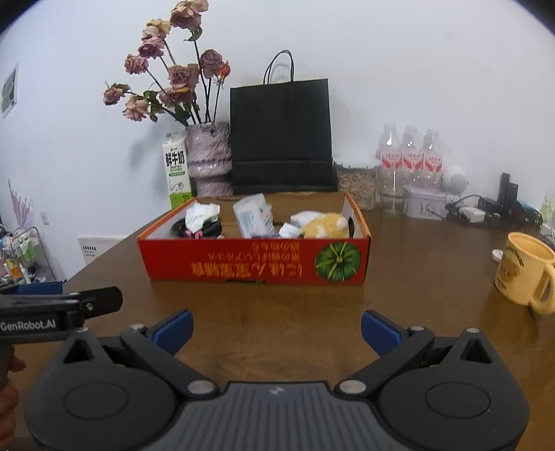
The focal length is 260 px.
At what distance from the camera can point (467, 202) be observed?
0.597 metres

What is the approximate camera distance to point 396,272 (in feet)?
1.166

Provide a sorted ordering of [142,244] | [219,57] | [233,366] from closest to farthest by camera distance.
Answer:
1. [233,366]
2. [142,244]
3. [219,57]

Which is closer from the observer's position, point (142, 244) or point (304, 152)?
point (142, 244)

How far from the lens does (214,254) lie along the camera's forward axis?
33.4 cm

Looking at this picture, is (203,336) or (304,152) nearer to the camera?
(203,336)

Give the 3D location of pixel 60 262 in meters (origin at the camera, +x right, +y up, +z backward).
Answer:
(-1.414, -0.075, -1.230)

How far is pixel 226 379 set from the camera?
0.212 m

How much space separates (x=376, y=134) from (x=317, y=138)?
0.645 feet

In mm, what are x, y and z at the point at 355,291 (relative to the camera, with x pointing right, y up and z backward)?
(100, -52, -323)

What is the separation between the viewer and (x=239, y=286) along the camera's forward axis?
35.0 centimetres

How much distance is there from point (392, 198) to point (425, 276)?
27.7 cm

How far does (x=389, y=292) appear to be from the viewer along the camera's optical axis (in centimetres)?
31.6

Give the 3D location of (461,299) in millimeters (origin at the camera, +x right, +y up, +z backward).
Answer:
(247, -66, -280)

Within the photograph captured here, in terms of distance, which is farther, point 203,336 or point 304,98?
point 304,98

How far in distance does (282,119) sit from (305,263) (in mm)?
406

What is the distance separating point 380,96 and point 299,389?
732 millimetres

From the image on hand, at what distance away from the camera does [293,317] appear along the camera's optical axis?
11.37 inches

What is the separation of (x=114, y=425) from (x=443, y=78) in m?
0.847

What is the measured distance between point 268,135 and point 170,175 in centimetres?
31.7

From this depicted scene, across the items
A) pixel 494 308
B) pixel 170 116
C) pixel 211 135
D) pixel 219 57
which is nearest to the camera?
pixel 494 308

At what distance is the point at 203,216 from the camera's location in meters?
0.411

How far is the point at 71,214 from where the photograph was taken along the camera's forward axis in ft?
3.342
